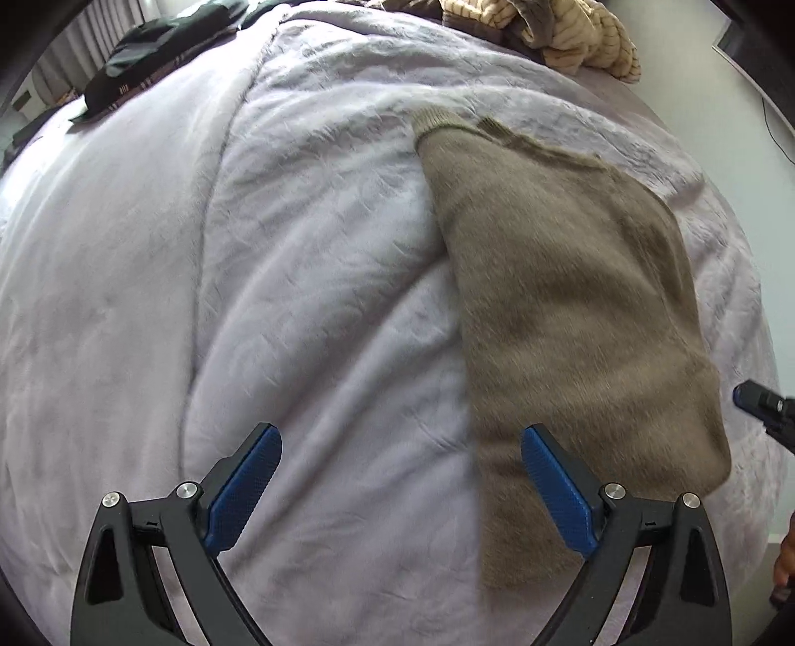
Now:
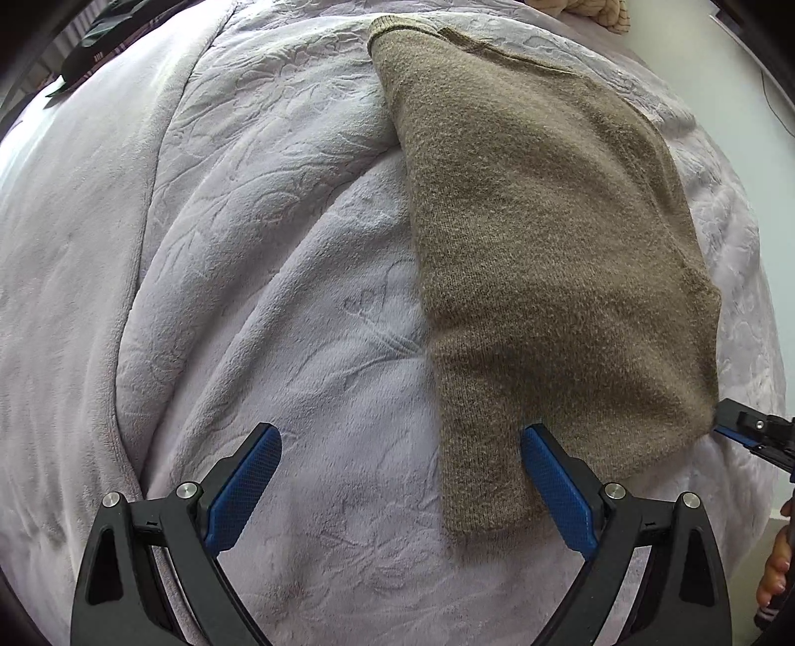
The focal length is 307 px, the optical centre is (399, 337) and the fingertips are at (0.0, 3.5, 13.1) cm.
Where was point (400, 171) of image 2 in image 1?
[449, 285]
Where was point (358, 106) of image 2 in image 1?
[410, 212]
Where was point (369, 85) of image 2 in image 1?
[416, 183]
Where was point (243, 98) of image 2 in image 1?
[290, 180]
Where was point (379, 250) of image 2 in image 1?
[433, 362]
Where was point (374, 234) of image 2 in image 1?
[429, 350]
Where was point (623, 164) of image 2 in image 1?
[641, 266]
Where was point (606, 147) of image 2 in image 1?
[628, 250]
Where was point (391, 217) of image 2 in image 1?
[443, 332]
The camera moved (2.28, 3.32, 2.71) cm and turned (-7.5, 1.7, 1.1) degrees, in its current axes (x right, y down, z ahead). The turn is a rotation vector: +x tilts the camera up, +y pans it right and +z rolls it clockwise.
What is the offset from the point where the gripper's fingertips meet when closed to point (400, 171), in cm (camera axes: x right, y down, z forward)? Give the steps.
In image 1: (449, 285)
Lens distortion: too large to triangulate
Depth by eye: about 14.3 cm
Right of the camera: about 0.0 cm
Down from the camera: about -8.6 cm
From the fingertips = (right, down, depth) - fingertips = (0.0, -8.6, 14.3) - (0.0, 3.5, 13.1) = (0.0, -12.1, 1.2) cm
Between the fingers? no
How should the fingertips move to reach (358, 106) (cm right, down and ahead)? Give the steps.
In image 1: (410, 212)
Lens distortion: too large to triangulate
Depth by eye: about 14.5 cm
Right of the camera: about -2.5 cm
Down from the camera: about -13.8 cm
From the fingertips = (right, down, depth) - fingertips = (-2.5, -13.8, 14.5) - (0.0, 3.5, 13.1) = (-2.5, -17.3, 1.4) cm
Between the fingers? no
